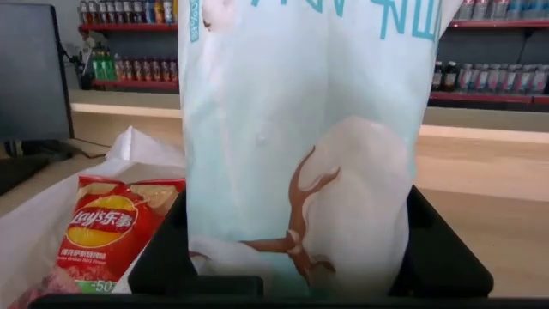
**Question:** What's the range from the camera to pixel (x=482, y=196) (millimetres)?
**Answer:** 571 millimetres.

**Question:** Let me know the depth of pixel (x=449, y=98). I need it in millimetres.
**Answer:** 1596 millimetres.

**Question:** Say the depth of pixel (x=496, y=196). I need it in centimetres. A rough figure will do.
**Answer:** 57 centimetres.

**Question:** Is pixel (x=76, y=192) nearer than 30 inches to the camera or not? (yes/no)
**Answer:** Yes.

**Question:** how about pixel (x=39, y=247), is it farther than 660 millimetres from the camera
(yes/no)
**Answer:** No.

